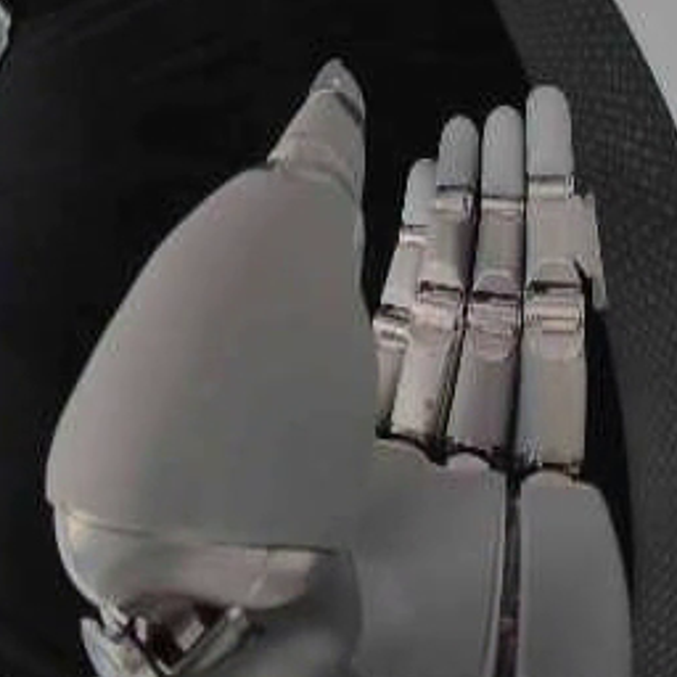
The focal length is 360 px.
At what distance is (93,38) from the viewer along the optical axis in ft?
2.920

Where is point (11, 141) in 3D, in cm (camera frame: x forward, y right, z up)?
(89.4, -119.8, 49.7)

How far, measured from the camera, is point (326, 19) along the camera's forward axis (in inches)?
28.53

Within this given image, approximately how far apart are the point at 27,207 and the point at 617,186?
1305 mm

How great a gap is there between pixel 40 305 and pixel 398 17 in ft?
3.544

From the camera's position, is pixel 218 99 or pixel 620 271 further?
pixel 218 99

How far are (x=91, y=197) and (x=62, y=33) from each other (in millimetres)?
818

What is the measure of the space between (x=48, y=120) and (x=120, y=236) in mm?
595

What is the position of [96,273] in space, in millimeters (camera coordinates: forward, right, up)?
(735, -570, 97)

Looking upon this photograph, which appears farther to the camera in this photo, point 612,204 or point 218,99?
point 218,99

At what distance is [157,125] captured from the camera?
76.6cm

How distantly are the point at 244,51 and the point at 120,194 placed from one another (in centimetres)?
42.8

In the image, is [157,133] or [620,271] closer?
[620,271]

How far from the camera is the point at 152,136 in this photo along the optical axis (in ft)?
2.506

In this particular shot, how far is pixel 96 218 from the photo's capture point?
75.8 cm

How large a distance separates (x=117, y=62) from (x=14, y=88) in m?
0.671

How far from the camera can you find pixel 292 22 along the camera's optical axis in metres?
0.743

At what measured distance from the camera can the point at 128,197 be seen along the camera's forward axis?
74.8cm

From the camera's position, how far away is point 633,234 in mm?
169

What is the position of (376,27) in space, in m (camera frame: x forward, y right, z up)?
(0.698, 0.098, 0.565)

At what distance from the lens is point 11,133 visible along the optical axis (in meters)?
0.902
